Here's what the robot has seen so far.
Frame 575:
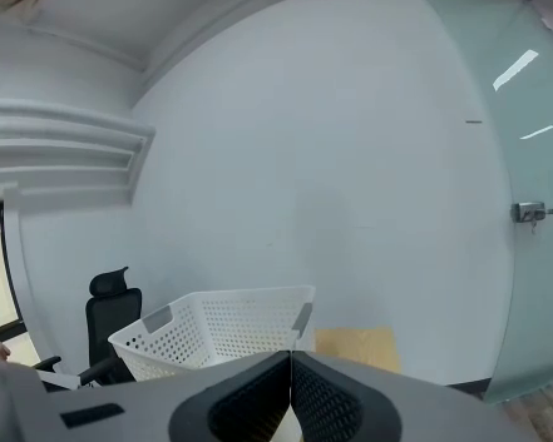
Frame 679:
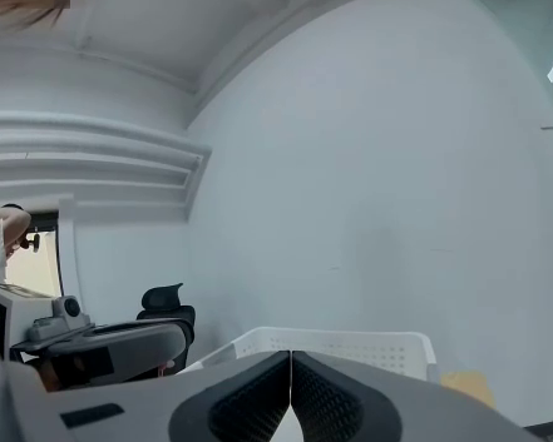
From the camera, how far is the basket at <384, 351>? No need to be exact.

Around 240 millimeters

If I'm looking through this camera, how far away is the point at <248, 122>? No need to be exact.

Around 1212 millimeters

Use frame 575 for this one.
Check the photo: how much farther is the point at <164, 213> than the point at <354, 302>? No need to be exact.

Around 521 millimeters

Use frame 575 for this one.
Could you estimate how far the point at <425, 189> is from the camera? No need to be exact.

Around 658 millimeters

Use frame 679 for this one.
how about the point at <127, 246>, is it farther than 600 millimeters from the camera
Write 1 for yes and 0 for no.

1

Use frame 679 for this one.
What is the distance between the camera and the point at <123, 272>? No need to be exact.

Around 1238 millimeters

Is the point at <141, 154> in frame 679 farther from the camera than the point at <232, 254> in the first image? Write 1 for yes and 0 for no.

1

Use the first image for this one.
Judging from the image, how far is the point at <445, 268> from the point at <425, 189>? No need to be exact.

Around 352 millimeters

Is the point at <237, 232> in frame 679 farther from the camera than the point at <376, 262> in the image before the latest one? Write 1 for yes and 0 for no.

1

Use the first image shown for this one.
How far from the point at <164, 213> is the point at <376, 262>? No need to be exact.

Around 1390 millimeters

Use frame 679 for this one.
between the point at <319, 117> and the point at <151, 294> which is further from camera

The point at <151, 294>

